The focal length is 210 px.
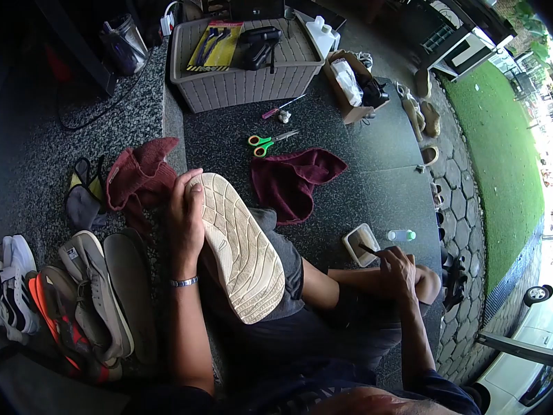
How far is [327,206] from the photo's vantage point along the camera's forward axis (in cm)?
58.8

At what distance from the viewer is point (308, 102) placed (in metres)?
0.623

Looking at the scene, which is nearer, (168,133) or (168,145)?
(168,145)

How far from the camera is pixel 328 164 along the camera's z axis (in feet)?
1.919

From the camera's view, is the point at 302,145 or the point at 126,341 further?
the point at 302,145

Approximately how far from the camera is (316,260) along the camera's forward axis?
568mm

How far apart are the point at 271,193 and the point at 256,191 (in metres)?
0.040

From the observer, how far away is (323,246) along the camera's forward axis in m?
0.574

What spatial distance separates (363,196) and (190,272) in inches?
20.47

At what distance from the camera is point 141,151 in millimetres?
345

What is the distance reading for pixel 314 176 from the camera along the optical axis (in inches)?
22.35

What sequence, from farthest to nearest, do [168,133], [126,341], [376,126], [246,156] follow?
[376,126] → [246,156] → [168,133] → [126,341]

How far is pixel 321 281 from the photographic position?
0.451 metres

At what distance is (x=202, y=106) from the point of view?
537 millimetres

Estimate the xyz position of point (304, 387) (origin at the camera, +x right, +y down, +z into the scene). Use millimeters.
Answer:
(49, 304, 264)

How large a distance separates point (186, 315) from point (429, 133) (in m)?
1.445

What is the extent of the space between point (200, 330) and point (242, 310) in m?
0.087

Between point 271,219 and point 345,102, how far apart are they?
1.578 ft

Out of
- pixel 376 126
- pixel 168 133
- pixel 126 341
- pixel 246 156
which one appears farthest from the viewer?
pixel 376 126

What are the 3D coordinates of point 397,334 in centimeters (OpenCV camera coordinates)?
(32.1, 33.3, 42.3)

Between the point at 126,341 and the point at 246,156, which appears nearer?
the point at 126,341

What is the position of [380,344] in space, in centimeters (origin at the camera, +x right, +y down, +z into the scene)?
(25.8, 33.7, 40.3)

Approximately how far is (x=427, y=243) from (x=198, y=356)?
3.230 feet
